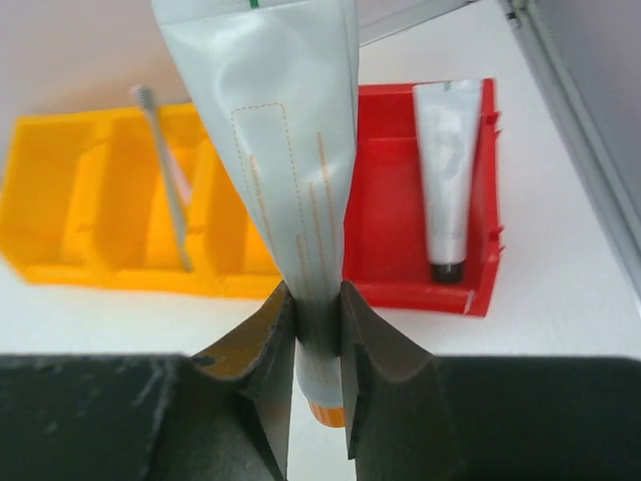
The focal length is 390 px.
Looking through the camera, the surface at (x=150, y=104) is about 14 in away.
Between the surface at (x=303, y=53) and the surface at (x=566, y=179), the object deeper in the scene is the surface at (x=566, y=179).
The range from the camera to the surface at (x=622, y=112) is 13 in.
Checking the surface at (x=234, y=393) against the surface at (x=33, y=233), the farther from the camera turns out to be the surface at (x=33, y=233).
